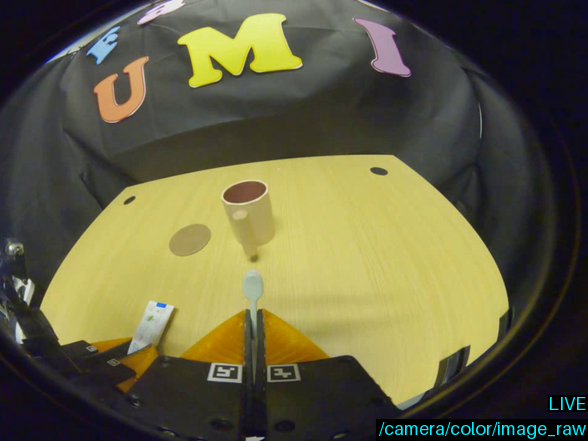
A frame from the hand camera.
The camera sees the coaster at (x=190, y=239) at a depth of 0.335 m.
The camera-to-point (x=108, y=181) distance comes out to 0.545 m.
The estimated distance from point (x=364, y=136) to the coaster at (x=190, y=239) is 0.605 m.
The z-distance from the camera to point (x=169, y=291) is 0.241 m.
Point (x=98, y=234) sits 0.353 m from the camera.
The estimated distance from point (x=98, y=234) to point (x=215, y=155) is 0.475 m.
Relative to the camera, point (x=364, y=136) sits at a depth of 0.564 m.
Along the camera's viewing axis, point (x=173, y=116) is 0.458 m out.
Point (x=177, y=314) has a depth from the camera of 0.211 m.
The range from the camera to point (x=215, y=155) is 0.577 m.
